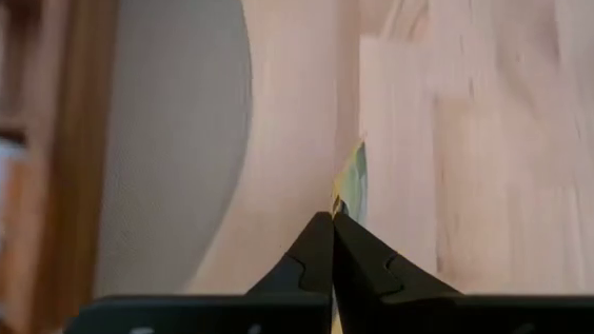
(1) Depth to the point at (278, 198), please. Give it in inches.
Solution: About 7.3 in
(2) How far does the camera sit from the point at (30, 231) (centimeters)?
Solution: About 12.4 cm
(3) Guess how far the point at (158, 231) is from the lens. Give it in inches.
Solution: About 6.9 in
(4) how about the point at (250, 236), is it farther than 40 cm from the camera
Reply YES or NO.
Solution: NO
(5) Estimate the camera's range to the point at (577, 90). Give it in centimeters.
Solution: About 22.1 cm
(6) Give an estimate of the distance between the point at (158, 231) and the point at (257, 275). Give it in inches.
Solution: About 2.2 in
